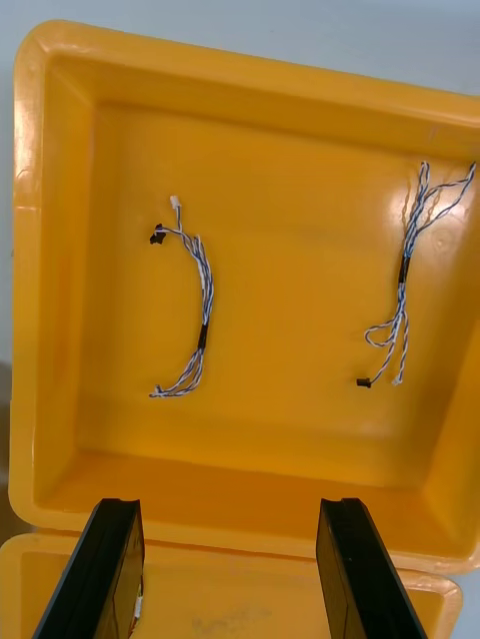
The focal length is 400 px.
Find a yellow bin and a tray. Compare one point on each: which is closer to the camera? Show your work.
Yellow bin: pixel (300, 210), depth ~ 27.9 cm
Tray: pixel (179, 593), depth ~ 36.6 cm
Depths: 27.9 < 36.6
Closer to the camera: yellow bin
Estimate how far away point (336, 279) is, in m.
0.292
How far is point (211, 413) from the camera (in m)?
0.319
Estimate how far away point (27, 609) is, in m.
0.295
